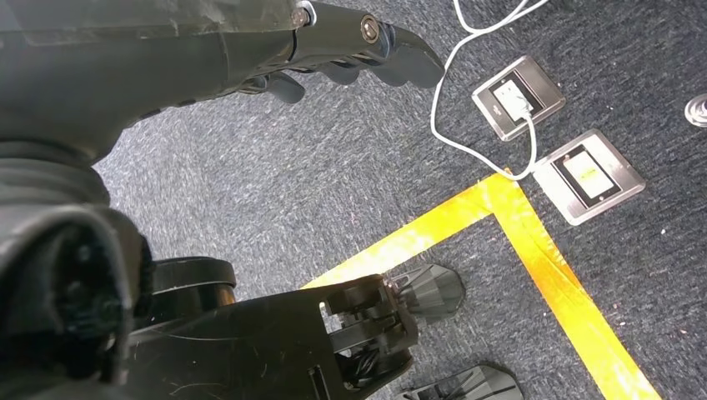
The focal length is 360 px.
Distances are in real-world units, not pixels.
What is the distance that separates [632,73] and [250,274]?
1.041 m

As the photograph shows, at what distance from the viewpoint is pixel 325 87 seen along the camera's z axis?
101.4 cm

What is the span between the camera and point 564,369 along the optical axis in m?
0.650

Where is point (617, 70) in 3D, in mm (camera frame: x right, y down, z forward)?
(482, -239, 649)

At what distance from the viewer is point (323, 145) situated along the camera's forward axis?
1001 mm

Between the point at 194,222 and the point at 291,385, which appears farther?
the point at 194,222

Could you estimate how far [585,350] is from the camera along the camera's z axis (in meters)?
0.633

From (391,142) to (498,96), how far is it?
26.1 centimetres

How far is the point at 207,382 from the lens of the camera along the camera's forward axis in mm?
232

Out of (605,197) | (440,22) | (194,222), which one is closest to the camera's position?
(605,197)

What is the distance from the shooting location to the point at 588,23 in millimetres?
682

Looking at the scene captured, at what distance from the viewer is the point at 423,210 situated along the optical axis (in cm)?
82.5

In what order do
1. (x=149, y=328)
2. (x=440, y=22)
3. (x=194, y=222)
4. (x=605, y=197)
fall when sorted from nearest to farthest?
1. (x=149, y=328)
2. (x=605, y=197)
3. (x=440, y=22)
4. (x=194, y=222)

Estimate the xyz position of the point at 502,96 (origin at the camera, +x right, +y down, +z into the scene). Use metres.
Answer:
(0.312, -0.221, 0.750)

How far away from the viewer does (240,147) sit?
3.878 ft

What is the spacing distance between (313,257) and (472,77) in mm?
594

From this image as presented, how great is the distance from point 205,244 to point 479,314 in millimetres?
914

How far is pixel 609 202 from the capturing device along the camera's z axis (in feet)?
2.077

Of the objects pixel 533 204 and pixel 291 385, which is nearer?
pixel 291 385

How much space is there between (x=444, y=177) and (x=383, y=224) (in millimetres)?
186

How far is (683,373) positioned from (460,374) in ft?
1.162

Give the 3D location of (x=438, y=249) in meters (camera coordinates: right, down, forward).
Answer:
(0.188, 0.105, 0.795)

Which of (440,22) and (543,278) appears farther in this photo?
(440,22)
